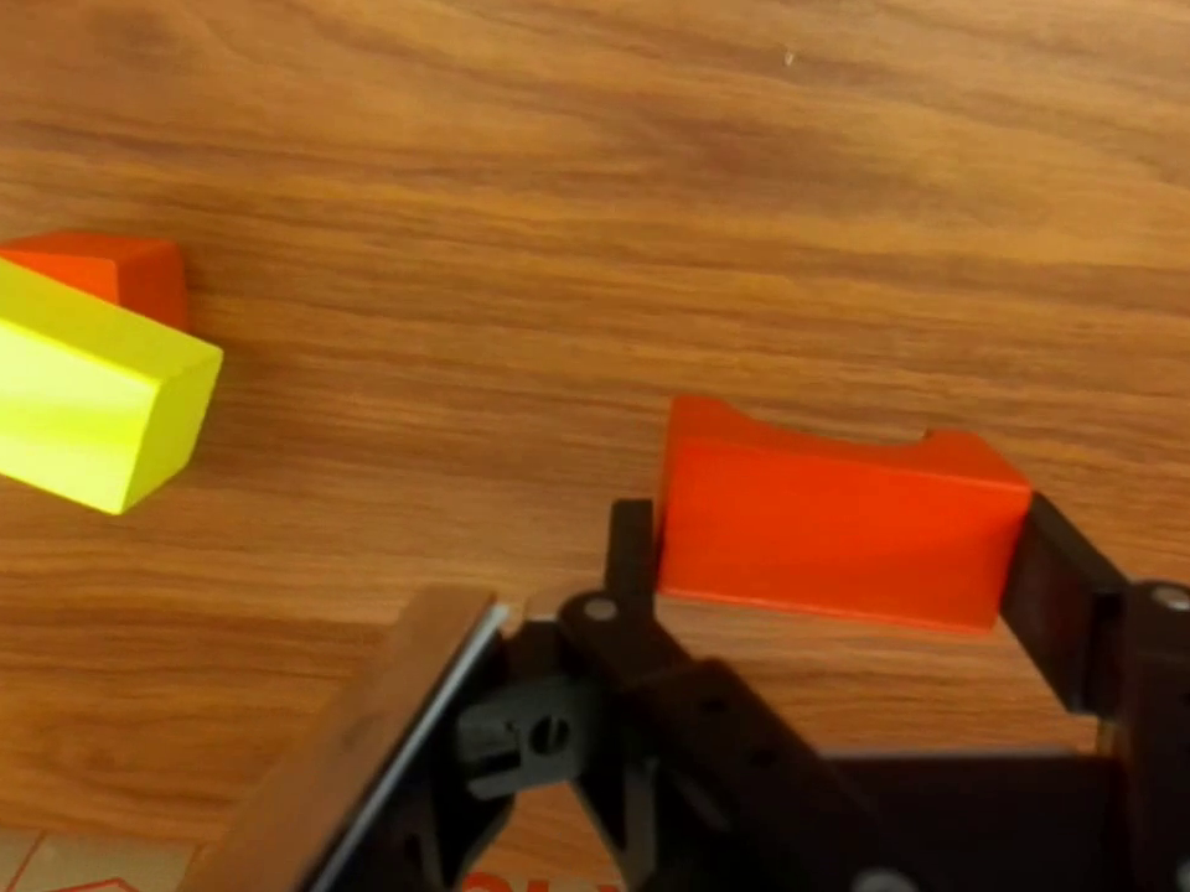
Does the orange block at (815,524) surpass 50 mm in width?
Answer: no
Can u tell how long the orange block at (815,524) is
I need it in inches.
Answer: ~2.3 in
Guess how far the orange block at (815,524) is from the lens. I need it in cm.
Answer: ~15.1 cm
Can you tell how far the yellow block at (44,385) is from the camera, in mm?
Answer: ~159 mm
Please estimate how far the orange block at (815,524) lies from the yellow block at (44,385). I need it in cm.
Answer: ~13.6 cm
